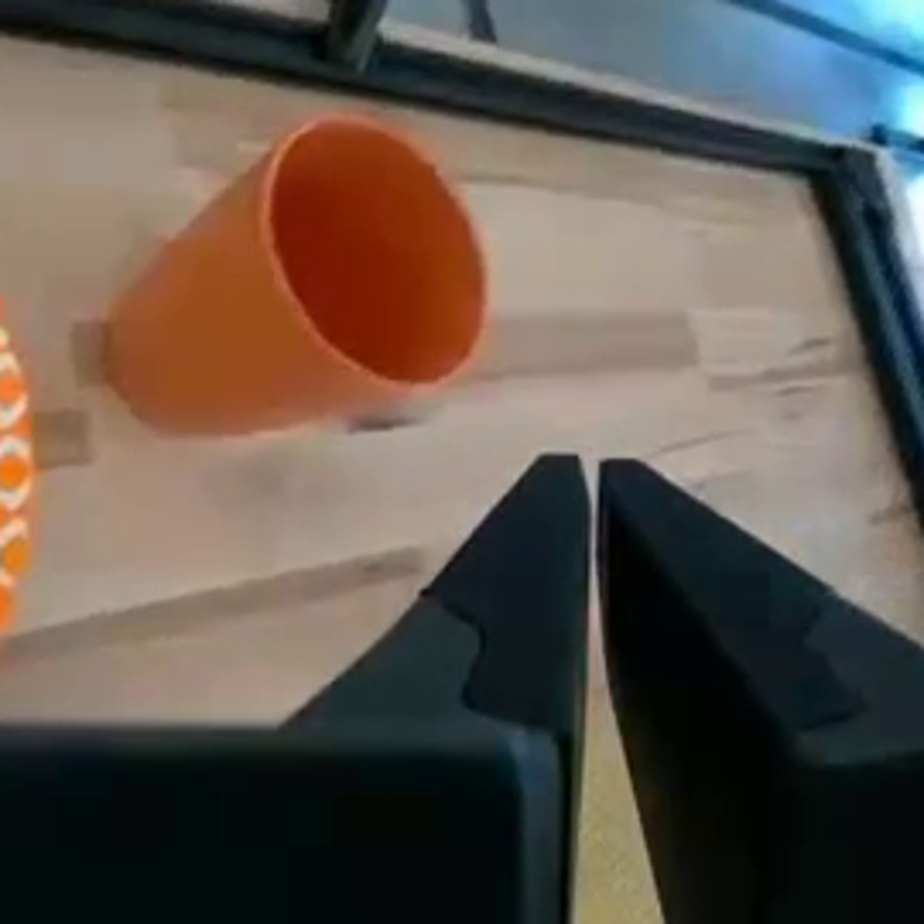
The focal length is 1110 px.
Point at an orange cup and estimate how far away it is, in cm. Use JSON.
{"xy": [227, 316], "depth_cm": 28.6}
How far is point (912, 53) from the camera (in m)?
3.805
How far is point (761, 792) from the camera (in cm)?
6.3
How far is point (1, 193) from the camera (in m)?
0.333
